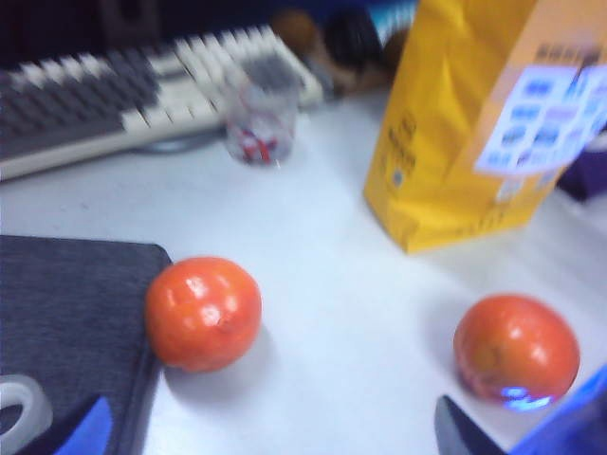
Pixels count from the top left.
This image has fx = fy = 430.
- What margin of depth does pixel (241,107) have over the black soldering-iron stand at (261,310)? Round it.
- I don't see any black soldering-iron stand in this image.
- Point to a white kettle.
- No white kettle in view, so I can't say.
